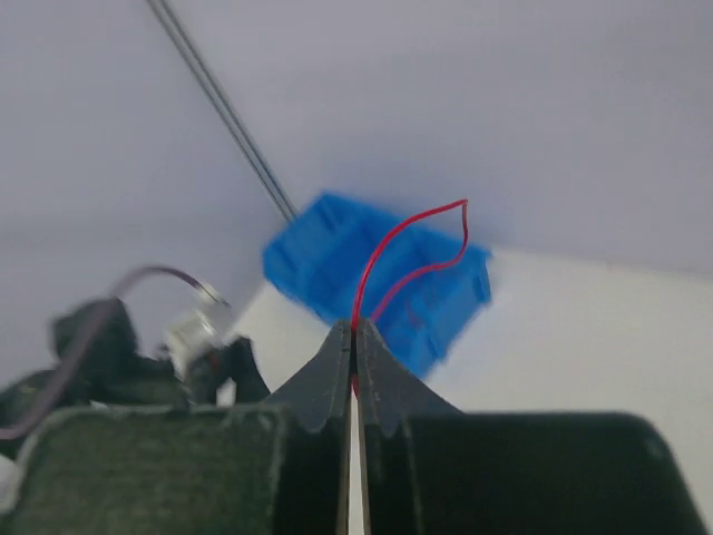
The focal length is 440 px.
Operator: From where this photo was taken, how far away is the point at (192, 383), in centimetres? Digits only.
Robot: 40.2
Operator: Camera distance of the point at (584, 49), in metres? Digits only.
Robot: 0.520
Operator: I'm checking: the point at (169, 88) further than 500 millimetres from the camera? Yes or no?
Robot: Yes.
